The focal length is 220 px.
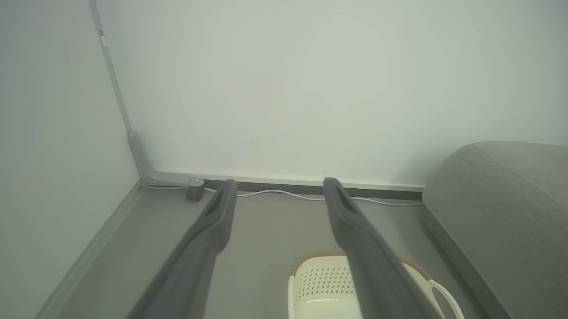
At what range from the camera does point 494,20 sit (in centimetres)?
53.4

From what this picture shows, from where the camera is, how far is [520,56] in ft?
1.920

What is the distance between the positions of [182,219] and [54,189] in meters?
0.342

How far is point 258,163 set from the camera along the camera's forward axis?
2.617 ft

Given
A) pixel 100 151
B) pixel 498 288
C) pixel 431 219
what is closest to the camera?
pixel 498 288

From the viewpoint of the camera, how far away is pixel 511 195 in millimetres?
452

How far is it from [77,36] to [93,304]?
617 millimetres

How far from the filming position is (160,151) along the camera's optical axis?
0.757 m

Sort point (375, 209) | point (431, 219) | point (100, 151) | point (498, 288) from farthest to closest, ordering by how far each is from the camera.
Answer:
point (375, 209)
point (431, 219)
point (100, 151)
point (498, 288)

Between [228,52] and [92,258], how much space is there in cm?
66.9

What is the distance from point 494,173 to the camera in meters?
0.500

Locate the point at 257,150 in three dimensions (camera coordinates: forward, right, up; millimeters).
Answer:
(765, -98, 64)

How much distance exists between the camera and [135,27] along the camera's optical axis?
0.534 metres

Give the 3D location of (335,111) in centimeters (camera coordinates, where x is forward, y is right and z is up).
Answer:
(68.6, 16.0, 18.1)

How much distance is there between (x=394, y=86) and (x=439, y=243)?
51.2cm

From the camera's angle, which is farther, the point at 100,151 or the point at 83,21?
the point at 100,151

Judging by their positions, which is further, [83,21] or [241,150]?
[241,150]

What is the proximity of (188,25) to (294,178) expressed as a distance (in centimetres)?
57.7

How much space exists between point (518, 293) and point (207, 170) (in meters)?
0.899

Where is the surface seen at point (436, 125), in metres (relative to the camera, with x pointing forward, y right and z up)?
(0.718, 0.508, 0.144)

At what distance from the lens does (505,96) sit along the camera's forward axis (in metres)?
0.656

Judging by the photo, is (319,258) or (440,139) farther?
(440,139)

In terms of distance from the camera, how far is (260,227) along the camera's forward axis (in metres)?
0.718
